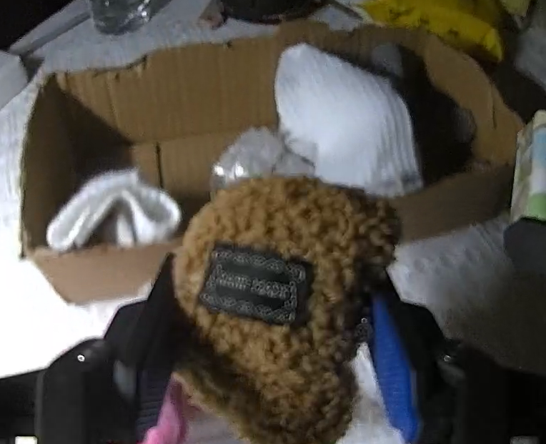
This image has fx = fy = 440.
Input: is the spot at pixel (356,237) behind the spot at pixel (457,33) depth-wise
Output: No
Input: Is the spot at pixel (225,247) nearer to the point the photo was taken from than the spot at pixel (417,53)?
Output: Yes
Input: Work out which of the spot at pixel (335,196) and the spot at pixel (14,48) is closer to the camera.
Output: The spot at pixel (335,196)
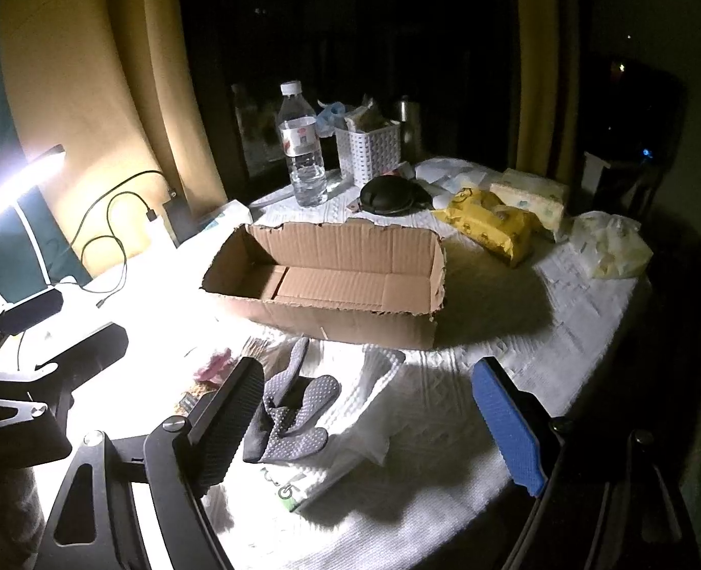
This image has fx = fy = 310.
Input: is the spot at pixel (261,152) behind the spot at pixel (116,281) depth-wise
Output: Yes
Input: Is the spot at pixel (493,371) nearer to the point the photo was taken from than the spot at pixel (439,324)?
Output: Yes
Input: Work out which of the spot at pixel (423,372) and the spot at pixel (263,194) is closer to the camera.
Output: The spot at pixel (423,372)
